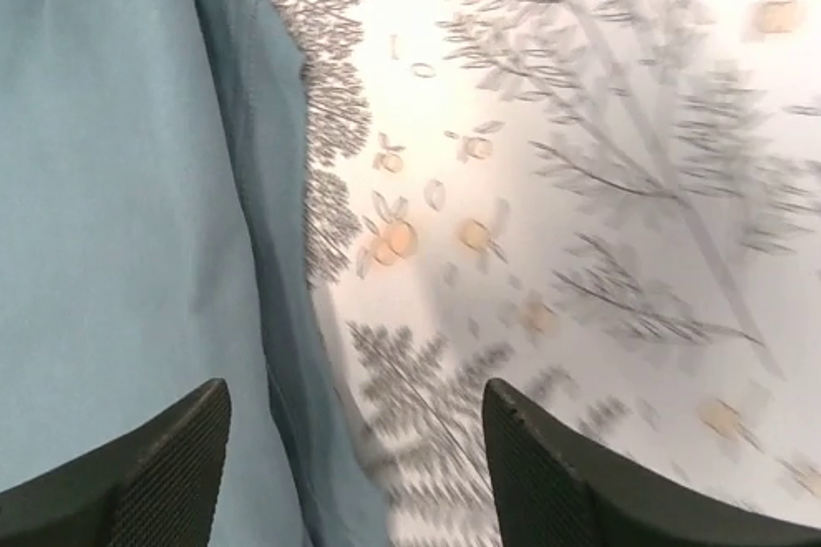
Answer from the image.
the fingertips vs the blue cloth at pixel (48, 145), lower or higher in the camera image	lower
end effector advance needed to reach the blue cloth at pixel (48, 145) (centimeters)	11.4
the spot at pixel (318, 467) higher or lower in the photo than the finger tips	lower
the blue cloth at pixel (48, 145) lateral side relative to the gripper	left
